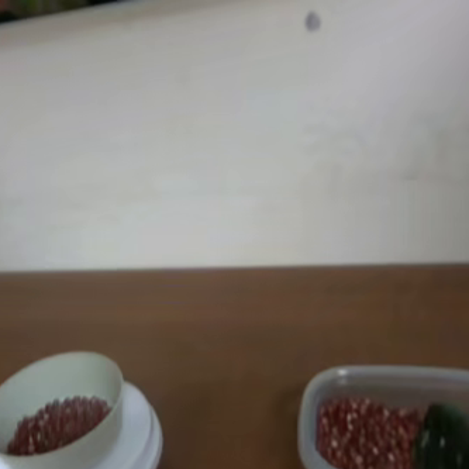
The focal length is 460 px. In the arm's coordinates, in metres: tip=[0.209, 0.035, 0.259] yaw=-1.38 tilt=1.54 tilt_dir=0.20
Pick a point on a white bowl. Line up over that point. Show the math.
White bowl: pixel (73, 373)
Where the gripper would land: below the picture
Error right in the picture ~ -0.159 m
Error up in the picture ~ 0.269 m
Picture right, in the arm's axes = (cos(yaw), sin(yaw)) = (cos(-1.38), sin(-1.38)) = (0.190, -0.982)
Picture up, in the arm's axes = (-sin(yaw), cos(yaw)) = (0.982, 0.190)
Move = error right * picture right + error up * picture up = -0.159 * (0.190, -0.982) + 0.269 * (0.982, 0.190) = (0.234, 0.207) m
New position = tip + move = (0.209, 0.035) + (0.234, 0.207) = (0.443, 0.242) m
Length of the move = sqrt(0.234**2 + 0.207**2) = 0.312 m
Lined up to begin with (within 0.02 m)? 0.312 >= 0.02, so no
